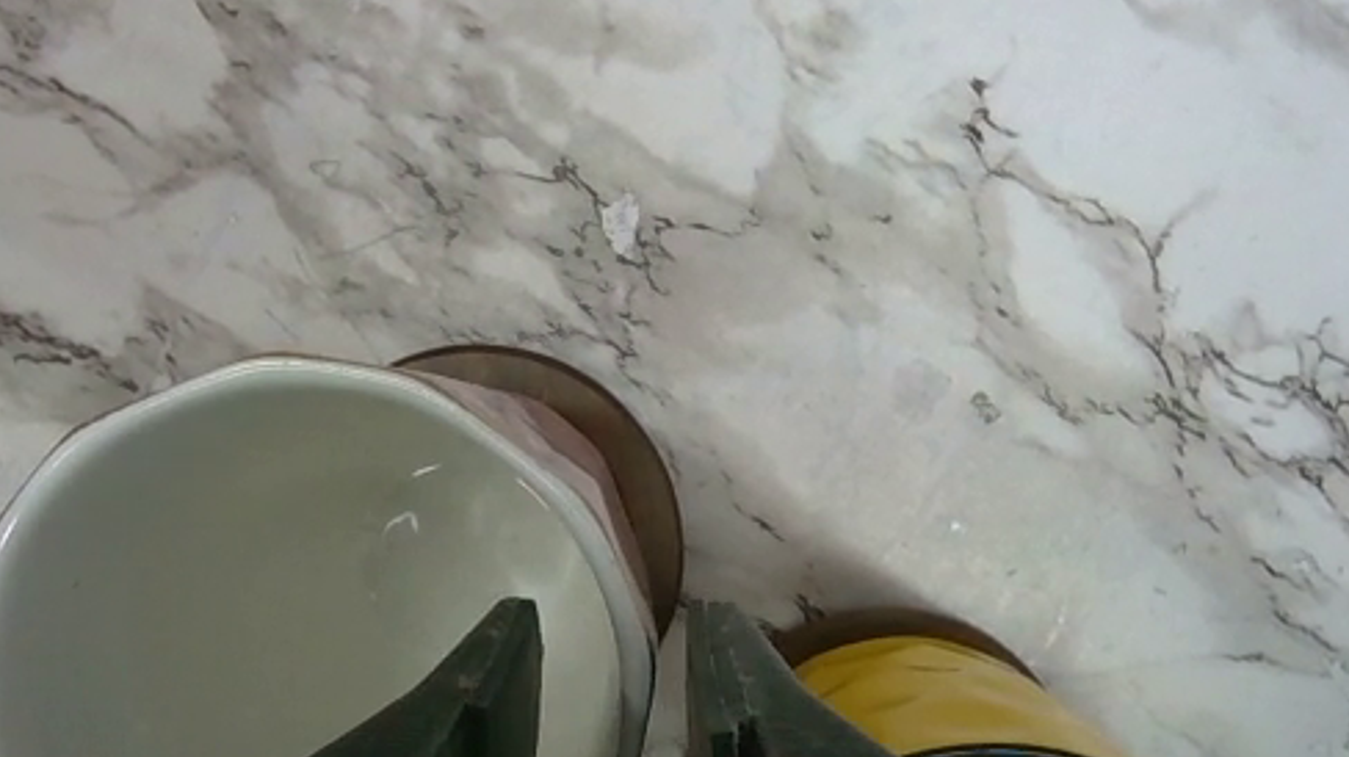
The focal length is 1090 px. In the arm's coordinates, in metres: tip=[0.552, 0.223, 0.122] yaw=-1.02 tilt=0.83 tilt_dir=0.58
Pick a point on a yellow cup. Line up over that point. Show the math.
Yellow cup: pixel (935, 727)
Where the gripper would land: (636, 544)
Offset right in the image ~ 0.047 m
Offset up in the image ~ -0.019 m
Image right, in the arm's axes = (cos(yaw), sin(yaw)) = (cos(-1.02), sin(-1.02)) = (0.523, -0.852)
Image up, in the arm's axes = (-sin(yaw), cos(yaw)) = (0.852, 0.523)
Move = offset right * image right + offset up * image up = 0.047 * (0.523, -0.852) + (-0.019) * (0.852, 0.523) = (0.008, -0.050) m
Target = tip + move = (0.552, 0.223) + (0.008, -0.050) = (0.560, 0.173) m
Length of the move = sqrt(0.008**2 + (-0.050)**2) = 0.051 m
Already lined up (within 0.02 m)? 0.051 >= 0.02, so no
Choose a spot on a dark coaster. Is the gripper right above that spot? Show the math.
Dark coaster: pixel (606, 437)
Where the gripper would land: (636, 544)
Offset right in the image ~ -0.007 m
Offset up in the image ~ 0.023 m
Image right, in the arm's axes = (cos(yaw), sin(yaw)) = (cos(-1.02), sin(-1.02)) = (0.523, -0.852)
Image up, in the arm's axes = (-sin(yaw), cos(yaw)) = (0.852, 0.523)
Move = offset right * image right + offset up * image up = -0.007 * (0.523, -0.852) + 0.023 * (0.852, 0.523) = (0.016, 0.018) m
Target = tip + move = (0.552, 0.223) + (0.016, 0.018) = (0.568, 0.241) m
Length of the move = sqrt(0.016**2 + 0.018**2) = 0.024 m
Lined up (within 0.02 m)? 0.024 >= 0.02, so no
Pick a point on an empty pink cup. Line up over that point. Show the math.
Empty pink cup: pixel (302, 562)
Where the gripper would land: (636, 544)
Offset right in the image ~ -0.056 m
Offset up in the image ~ 0.003 m
Image right, in the arm's axes = (cos(yaw), sin(yaw)) = (cos(-1.02), sin(-1.02)) = (0.523, -0.852)
Image up, in the arm's axes = (-sin(yaw), cos(yaw)) = (0.852, 0.523)
Move = offset right * image right + offset up * image up = -0.056 * (0.523, -0.852) + 0.003 * (0.852, 0.523) = (-0.027, 0.049) m
Target = tip + move = (0.552, 0.223) + (-0.027, 0.049) = (0.525, 0.272) m
Length of the move = sqrt((-0.027)**2 + 0.049**2) = 0.056 m
Already lined up (within 0.02 m)? 0.056 >= 0.02, so no
